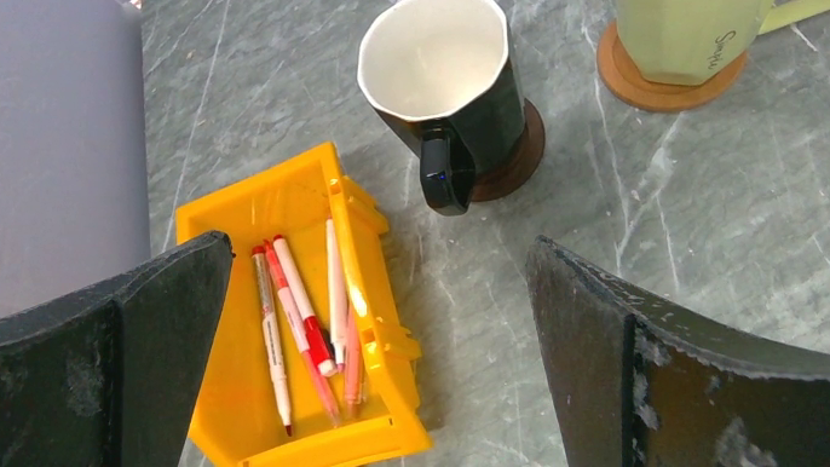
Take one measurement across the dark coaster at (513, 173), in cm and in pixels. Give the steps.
Real span ≈ 6.8 cm
Edge pixels: (490, 199), (540, 118)
Span in pixels = √((540 - 490)² + (199 - 118)²) = 95 px
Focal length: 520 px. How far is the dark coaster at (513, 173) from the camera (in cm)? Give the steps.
Depth = focal length × real span / span in pixels = 520 × 6.8 / 95 = 37.2 cm
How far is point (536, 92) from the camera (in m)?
0.377
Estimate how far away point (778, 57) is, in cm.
32.6
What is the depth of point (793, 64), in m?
0.321
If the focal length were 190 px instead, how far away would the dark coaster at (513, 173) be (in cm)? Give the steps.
Depth = focal length × real span / span in pixels = 190 × 6.8 / 95 = 13.6 cm
